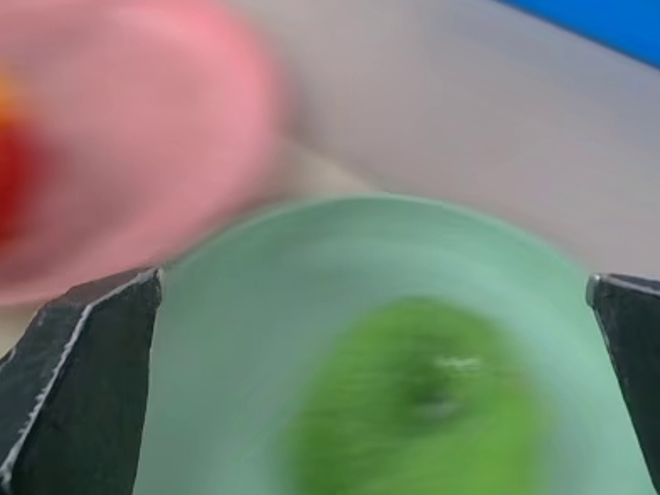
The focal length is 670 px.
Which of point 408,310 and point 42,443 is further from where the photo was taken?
point 408,310

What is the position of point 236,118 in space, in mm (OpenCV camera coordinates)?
(-40, -56, 286)

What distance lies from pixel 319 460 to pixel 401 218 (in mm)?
113

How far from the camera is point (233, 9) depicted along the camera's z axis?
358 millimetres

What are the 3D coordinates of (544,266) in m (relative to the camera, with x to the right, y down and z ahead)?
(0.082, 0.007, 0.254)

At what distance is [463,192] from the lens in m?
0.297

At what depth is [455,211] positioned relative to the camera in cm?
26.1

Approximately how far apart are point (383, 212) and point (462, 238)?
0.032m

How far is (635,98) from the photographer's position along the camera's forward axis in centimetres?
35.3

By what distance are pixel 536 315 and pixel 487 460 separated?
9.2 cm

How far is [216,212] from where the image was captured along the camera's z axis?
24.9cm

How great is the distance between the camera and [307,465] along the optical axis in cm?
18.2

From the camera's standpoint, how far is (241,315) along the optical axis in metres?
0.234

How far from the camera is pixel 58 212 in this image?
25.7 centimetres

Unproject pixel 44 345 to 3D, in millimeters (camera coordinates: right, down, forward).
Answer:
(-30, 10, 70)

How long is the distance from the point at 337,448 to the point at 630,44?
302 millimetres

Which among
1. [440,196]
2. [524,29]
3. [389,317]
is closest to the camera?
[389,317]

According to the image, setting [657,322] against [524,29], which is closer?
[657,322]

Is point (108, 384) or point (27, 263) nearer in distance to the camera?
point (108, 384)

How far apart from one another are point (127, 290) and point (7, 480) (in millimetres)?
30

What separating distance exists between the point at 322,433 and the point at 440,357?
0.123 feet

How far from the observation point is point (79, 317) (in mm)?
74

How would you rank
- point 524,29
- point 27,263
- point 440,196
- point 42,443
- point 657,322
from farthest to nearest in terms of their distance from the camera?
point 524,29
point 440,196
point 27,263
point 657,322
point 42,443
